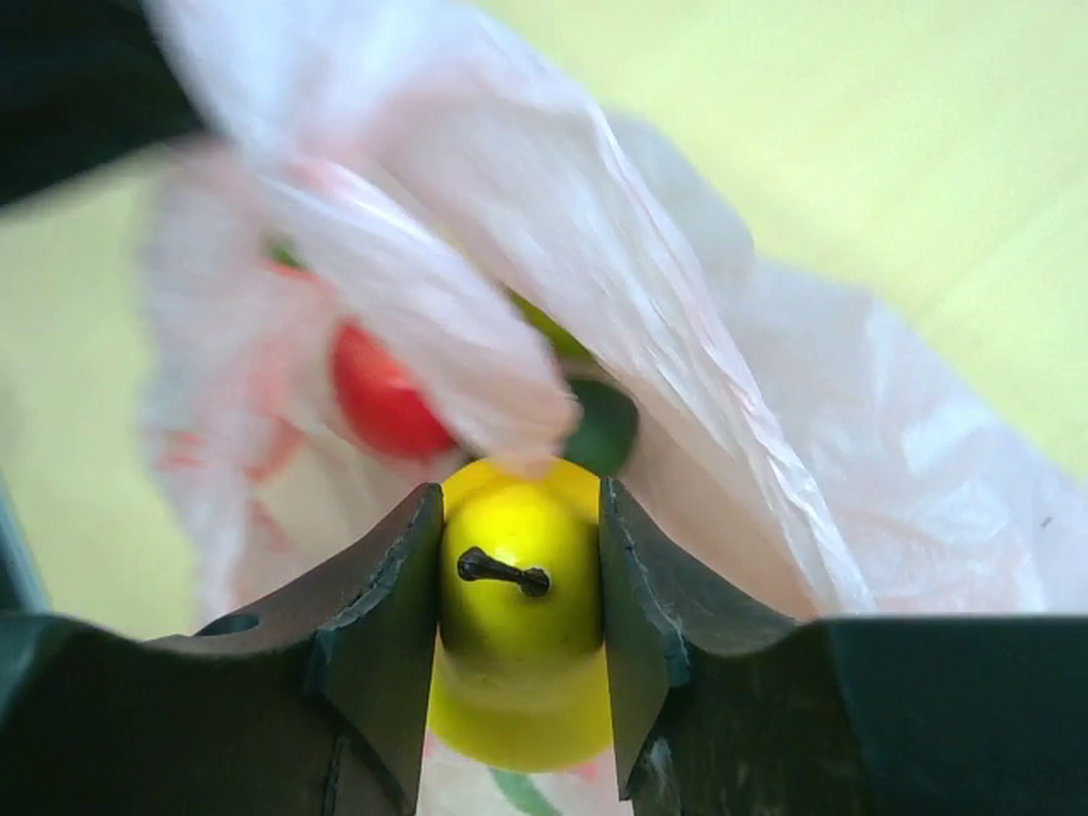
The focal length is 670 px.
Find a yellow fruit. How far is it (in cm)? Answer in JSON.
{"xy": [519, 595], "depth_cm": 12.2}
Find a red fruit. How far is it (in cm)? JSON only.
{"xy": [383, 400], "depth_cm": 27.4}
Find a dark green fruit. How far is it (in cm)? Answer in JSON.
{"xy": [599, 430], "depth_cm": 28.3}
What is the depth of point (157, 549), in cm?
36.4
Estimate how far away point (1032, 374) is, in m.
0.272
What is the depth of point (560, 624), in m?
0.124
